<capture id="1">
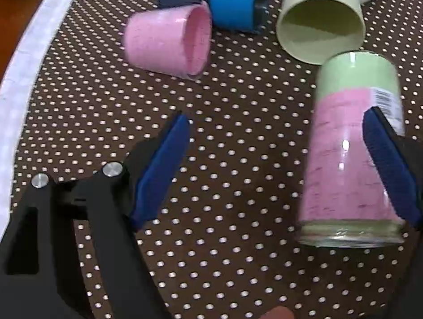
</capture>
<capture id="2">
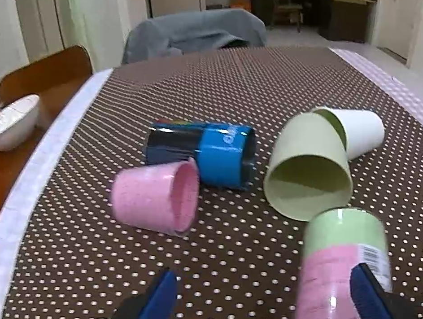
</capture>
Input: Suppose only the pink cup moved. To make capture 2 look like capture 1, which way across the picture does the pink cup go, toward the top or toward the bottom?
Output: toward the top
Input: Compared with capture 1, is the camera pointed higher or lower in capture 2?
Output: higher
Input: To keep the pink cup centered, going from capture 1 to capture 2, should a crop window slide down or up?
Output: down
